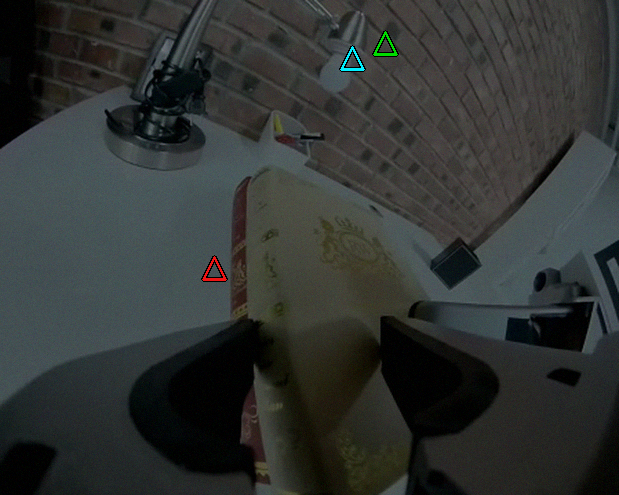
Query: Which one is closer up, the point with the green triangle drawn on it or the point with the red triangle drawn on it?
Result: the point with the red triangle drawn on it
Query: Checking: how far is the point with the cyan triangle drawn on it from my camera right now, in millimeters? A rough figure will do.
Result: 231 millimetres
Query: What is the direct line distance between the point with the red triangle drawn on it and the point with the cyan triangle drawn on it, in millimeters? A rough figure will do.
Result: 339 millimetres
